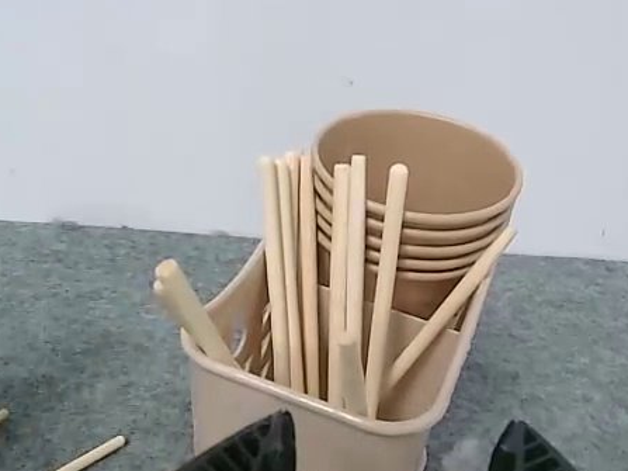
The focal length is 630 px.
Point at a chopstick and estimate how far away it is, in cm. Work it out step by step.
Pixel: (481, 269)
Endpoints: (385, 383), (514, 230)
Span in the image = sqrt((514 - 385)^2 + (383 - 230)^2) = 200 px
Physical span: about 6.9 cm
Distance = focal length * physical span / span in the image = 630 * 6.9 / 200 = 21.7 cm
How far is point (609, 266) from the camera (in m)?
0.535
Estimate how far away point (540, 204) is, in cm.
50.7
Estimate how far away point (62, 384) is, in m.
0.360
